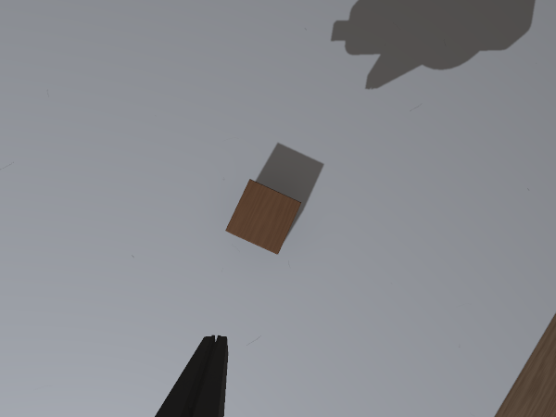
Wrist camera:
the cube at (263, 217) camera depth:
31.4 cm
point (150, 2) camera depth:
37.4 cm
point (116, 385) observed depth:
34.0 cm
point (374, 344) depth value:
34.8 cm
